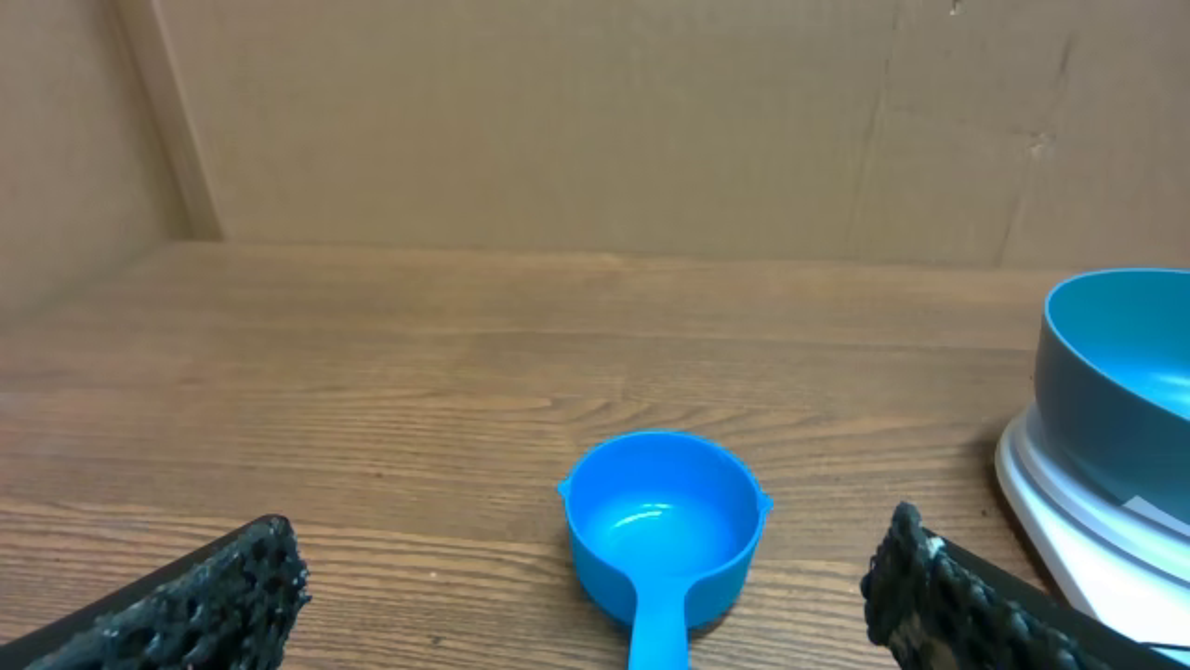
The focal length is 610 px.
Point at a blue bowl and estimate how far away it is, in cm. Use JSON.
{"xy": [666, 503], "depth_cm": 30.8}
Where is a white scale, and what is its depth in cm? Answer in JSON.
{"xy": [1112, 548], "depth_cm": 26.6}
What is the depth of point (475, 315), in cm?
51.3
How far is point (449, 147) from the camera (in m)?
0.593
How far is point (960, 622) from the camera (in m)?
0.077
